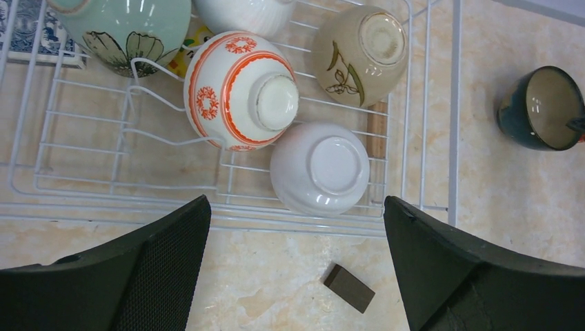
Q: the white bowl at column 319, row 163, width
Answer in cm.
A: 10.3 centimetres
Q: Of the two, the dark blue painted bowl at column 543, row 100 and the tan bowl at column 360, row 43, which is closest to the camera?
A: the tan bowl
